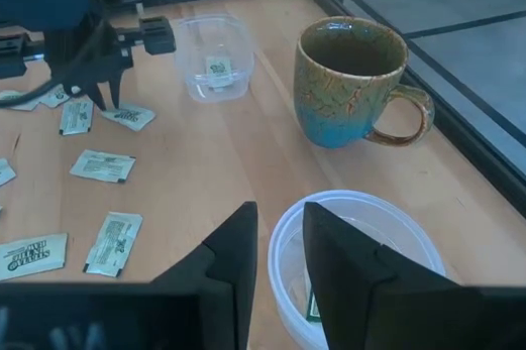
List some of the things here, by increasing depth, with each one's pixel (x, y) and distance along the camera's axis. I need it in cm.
1. round clear plastic container: [381, 220]; 23.1 cm
2. white paper packet: [116, 236]; 30.3 cm
3. brown and blue mug: [347, 70]; 35.0 cm
4. white paper packet: [105, 166]; 35.5 cm
5. white paper packet: [218, 69]; 45.9 cm
6. round clear plastic container: [214, 55]; 48.3 cm

